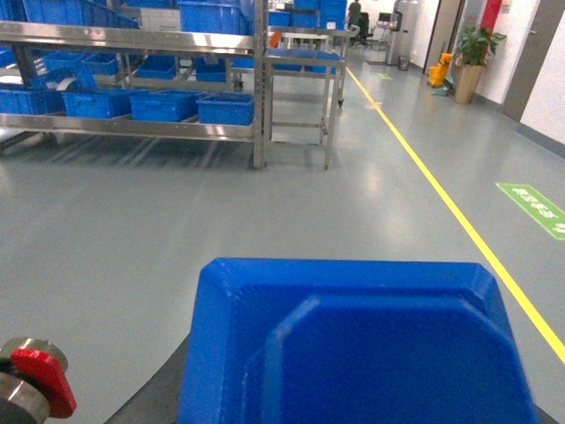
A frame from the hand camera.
**Question:** Could you figure out which of pixel (249, 53) and pixel (476, 283) is farther away?
[1] pixel (476, 283)
[2] pixel (249, 53)
**Answer:** [2]

**Question:** How much distance separates the camera from pixel (88, 97)?
[1] 2.4 meters
[2] 4.4 meters
**Answer:** [1]

**Question:** How far is pixel (24, 23) away from pixel (320, 262)?
[1] 5.0 meters
[2] 2.8 meters
**Answer:** [2]

